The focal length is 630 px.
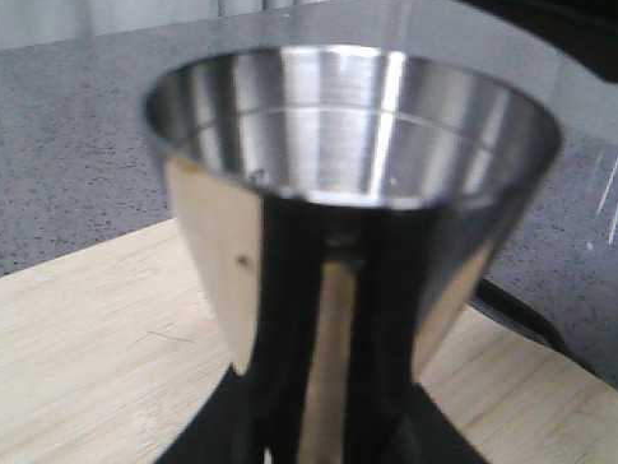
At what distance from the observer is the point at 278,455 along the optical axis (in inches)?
3.12

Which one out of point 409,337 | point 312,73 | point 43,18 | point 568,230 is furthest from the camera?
point 43,18

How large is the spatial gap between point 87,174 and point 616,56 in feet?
1.132

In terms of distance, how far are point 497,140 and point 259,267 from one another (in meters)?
0.047

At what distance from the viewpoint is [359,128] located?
0.330 feet

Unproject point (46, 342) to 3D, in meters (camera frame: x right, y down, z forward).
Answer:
(-0.103, 0.043, 0.251)

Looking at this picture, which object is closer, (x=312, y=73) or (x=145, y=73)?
(x=312, y=73)

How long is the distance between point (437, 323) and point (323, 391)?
0.050ft

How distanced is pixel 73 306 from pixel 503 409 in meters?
0.179

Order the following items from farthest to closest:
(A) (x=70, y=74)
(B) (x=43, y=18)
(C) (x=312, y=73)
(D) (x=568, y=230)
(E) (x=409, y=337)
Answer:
(B) (x=43, y=18) > (A) (x=70, y=74) > (D) (x=568, y=230) > (C) (x=312, y=73) > (E) (x=409, y=337)

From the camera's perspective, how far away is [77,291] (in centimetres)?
27.7

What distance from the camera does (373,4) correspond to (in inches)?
31.05

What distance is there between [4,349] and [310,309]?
0.219 metres

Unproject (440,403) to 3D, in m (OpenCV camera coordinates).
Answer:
(0.050, 0.065, 0.241)

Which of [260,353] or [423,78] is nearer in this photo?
[260,353]

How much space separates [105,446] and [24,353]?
0.185ft

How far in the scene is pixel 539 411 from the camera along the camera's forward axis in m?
0.241

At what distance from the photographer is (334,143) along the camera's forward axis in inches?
3.93

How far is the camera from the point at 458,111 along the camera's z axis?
9.6cm

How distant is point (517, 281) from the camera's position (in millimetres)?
337

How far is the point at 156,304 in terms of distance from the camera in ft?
0.899

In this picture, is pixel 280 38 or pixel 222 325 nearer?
pixel 222 325

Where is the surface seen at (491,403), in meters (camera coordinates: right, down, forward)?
(0.070, 0.066, 0.242)
